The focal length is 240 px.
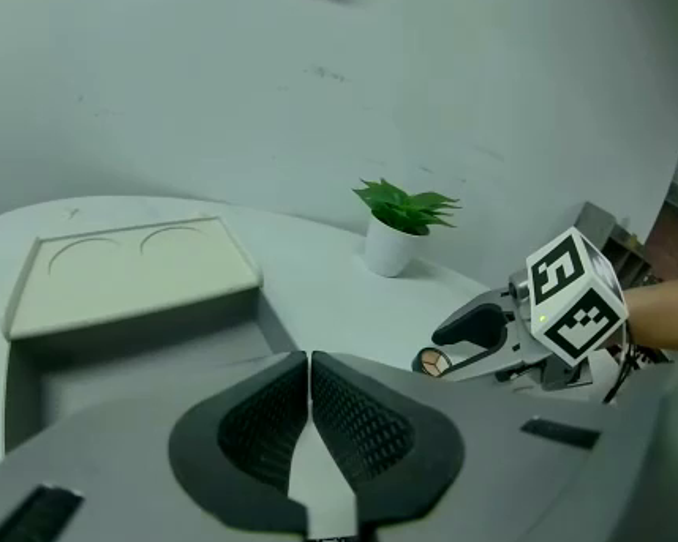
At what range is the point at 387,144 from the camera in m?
0.465

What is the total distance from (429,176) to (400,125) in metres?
0.138

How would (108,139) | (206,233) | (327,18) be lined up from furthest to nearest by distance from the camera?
(108,139) → (327,18) → (206,233)

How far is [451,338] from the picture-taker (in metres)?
0.302

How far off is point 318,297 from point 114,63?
25.26 inches

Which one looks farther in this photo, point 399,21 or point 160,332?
point 399,21

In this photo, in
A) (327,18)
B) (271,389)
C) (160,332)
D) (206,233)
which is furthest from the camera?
(327,18)

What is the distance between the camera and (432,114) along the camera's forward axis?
435 mm

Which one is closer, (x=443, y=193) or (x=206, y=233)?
(x=206, y=233)

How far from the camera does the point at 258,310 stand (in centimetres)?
25.1

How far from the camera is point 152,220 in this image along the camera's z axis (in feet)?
1.189

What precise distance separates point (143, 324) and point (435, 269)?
0.526m

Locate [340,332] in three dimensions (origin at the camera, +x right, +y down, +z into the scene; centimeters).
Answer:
(0.3, 8.0, 31.1)

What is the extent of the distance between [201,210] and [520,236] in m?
0.891

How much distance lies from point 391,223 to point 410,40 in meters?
0.374

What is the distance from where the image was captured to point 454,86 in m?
0.401

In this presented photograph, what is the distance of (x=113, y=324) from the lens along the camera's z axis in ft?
0.489

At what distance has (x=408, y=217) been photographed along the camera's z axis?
36.6 centimetres

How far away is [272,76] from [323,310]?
43.3 centimetres

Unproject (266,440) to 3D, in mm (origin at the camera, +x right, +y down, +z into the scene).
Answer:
(-25, 64, 79)

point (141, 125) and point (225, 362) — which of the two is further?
point (141, 125)

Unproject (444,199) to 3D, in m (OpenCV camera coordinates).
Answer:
(0.180, -0.115, 0.379)

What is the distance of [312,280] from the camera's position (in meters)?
0.375
